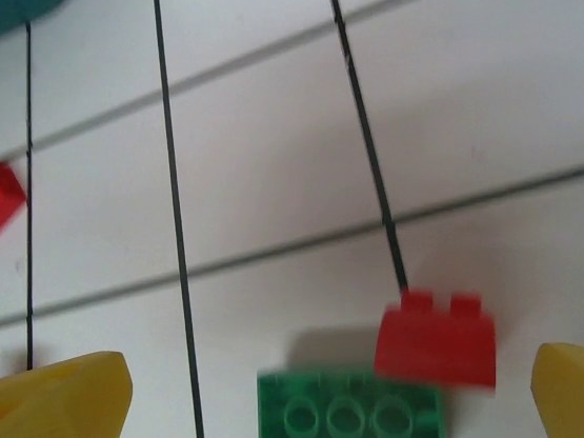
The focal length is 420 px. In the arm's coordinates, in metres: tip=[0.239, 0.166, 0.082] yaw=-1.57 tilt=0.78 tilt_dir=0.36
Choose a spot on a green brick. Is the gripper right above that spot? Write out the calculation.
Green brick: pixel (350, 422)
Where the gripper would land: (364, 361)
Gap right in the image ≈ -0.012 m
Gap up in the image ≈ -0.022 m
Image right, in the arm's axes = (cos(yaw), sin(yaw)) = (cos(-1.57), sin(-1.57)) = (0.001, -1.000)
Image up, in the arm's axes = (-sin(yaw), cos(yaw)) = (1.000, 0.001)
Move = gap right × image right + gap up × image up = -0.012 × (0.001, -1.000) + (-0.022) × (1.000, 0.001) = (-0.022, 0.012) m
Goal = tip + move = (0.239, 0.166) + (-0.022, 0.012) = (0.217, 0.178) m
Length of the move = √((-0.022)² + 0.012²) = 0.025 m
Lined up (within 0.02 m)? 0.025 ≥ 0.02, so no
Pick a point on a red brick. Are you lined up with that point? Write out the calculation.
Red brick: pixel (436, 341)
Where the gripper would land: (364, 361)
Gap right in the image ≈ 0.021 m
Gap up in the image ≈ 0.005 m
Image right, in the arm's axes = (cos(yaw), sin(yaw)) = (cos(-1.57), sin(-1.57)) = (0.001, -1.000)
Image up, in the arm's axes = (-sin(yaw), cos(yaw)) = (1.000, 0.001)
Move = gap right × image right + gap up × image up = 0.021 × (0.001, -1.000) + 0.005 × (1.000, 0.001) = (0.005, -0.021) m
Goal = tip + move = (0.239, 0.166) + (0.005, -0.021) = (0.244, 0.145) m
Length of the move = √(0.005² + (-0.021)²) = 0.022 m
Lined up (within 0.02 m)? 0.022 ≥ 0.02, so no
